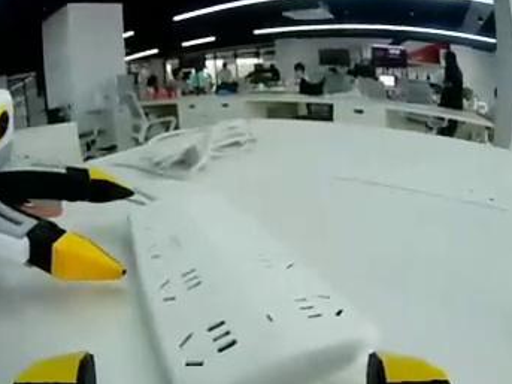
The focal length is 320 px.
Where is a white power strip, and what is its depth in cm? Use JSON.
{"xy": [250, 326], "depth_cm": 12.9}
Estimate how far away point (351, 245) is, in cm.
24.0
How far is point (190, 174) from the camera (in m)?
0.442
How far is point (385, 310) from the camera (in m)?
0.169
